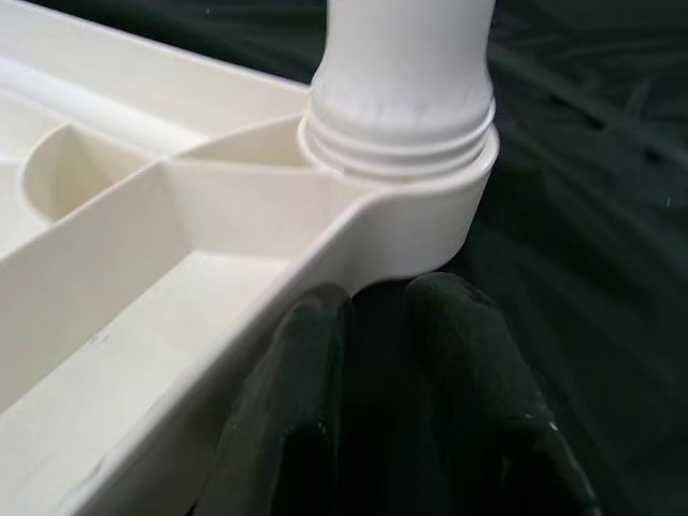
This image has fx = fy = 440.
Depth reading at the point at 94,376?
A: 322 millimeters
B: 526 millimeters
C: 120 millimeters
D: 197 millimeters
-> C
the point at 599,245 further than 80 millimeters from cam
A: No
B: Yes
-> B
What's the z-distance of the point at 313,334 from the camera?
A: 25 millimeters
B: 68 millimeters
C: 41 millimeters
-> B
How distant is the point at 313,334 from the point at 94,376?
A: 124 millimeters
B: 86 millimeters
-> B
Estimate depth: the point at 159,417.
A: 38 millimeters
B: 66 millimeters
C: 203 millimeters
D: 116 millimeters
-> B
